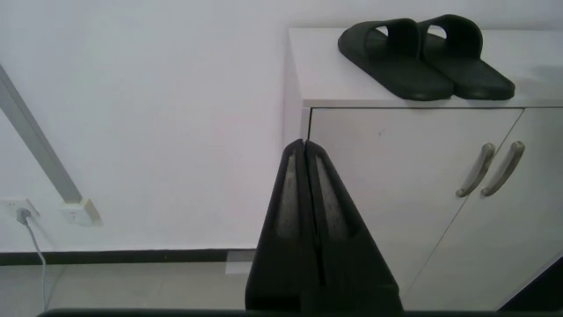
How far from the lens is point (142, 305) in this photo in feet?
2.293

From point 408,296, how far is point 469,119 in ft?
1.222

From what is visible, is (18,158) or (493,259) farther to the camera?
(18,158)

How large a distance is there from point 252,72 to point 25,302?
0.796m

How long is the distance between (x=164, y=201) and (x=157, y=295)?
266mm

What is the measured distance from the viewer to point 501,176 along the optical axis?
31.4 centimetres

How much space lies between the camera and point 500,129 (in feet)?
0.923

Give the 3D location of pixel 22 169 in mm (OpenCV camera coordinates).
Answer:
(-519, 17, 574)

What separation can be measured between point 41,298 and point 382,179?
871mm

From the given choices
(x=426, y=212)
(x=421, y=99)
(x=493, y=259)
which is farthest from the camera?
(x=493, y=259)

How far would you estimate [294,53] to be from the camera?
0.334m

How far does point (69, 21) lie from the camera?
417 mm

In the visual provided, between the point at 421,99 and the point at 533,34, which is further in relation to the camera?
the point at 533,34

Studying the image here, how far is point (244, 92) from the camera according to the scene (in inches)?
19.40

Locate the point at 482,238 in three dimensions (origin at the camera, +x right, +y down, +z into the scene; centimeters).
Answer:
(28.4, 10.9, 40.1)

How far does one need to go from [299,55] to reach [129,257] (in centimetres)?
70.6

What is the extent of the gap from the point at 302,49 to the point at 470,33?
0.183 metres

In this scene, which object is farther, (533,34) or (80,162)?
(80,162)

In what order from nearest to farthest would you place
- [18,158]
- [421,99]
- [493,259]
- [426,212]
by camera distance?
[421,99] → [426,212] → [493,259] → [18,158]

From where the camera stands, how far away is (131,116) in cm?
51.2

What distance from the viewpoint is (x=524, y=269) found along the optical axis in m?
0.465

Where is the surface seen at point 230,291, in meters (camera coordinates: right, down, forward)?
(-0.127, 0.335, 0.733)

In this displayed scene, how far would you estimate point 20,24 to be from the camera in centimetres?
41.7
